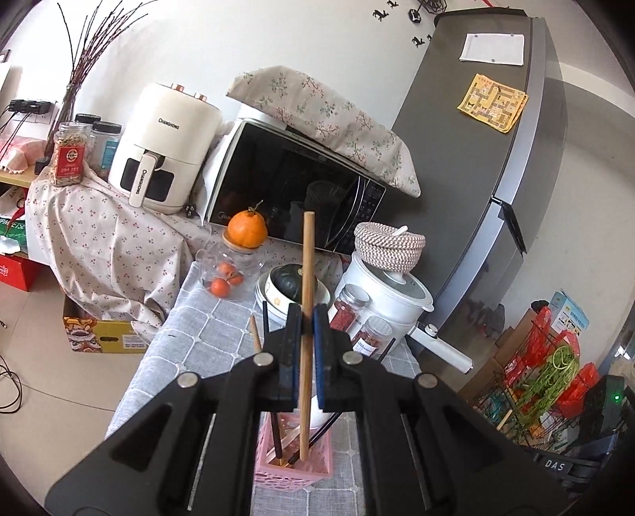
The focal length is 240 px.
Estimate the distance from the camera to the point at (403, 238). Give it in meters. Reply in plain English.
The scene depth at the point at (403, 238) is 0.489 metres.

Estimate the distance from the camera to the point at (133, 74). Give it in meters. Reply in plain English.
The scene depth at the point at (133, 74) is 0.466 metres.

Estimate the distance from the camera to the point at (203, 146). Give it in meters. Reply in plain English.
The scene depth at the point at (203, 146) is 0.517 metres.

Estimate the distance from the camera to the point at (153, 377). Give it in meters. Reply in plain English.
The scene depth at the point at (153, 377) is 0.264 metres.

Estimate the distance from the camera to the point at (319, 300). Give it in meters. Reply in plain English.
The scene depth at the point at (319, 300) is 0.549 metres.

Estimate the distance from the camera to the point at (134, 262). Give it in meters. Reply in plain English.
The scene depth at the point at (134, 262) is 0.477 metres.

